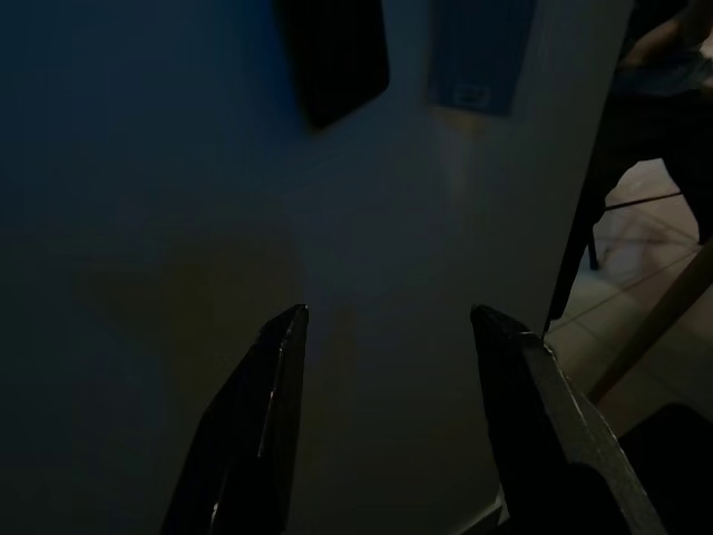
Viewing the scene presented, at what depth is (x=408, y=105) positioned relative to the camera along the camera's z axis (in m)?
0.282

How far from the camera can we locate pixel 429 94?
284 mm

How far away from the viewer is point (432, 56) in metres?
0.272

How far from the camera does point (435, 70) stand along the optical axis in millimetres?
275

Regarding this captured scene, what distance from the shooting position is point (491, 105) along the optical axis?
0.265 meters

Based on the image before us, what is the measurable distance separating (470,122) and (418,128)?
0.045 metres

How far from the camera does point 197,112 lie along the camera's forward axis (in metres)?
0.219

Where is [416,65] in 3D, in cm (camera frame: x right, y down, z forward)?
(3.2, -12.0, 27.0)

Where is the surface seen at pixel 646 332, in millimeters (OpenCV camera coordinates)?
(557, 128, 890)

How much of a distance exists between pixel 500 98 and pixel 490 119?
0.065m

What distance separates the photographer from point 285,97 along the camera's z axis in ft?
0.776

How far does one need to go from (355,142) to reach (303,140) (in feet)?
0.116

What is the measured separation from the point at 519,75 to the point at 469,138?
7.6 centimetres

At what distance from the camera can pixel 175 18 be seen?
0.195m

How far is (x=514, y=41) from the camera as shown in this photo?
245 millimetres

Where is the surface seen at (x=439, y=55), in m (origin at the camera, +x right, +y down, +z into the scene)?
(0.046, -0.125, 0.270)
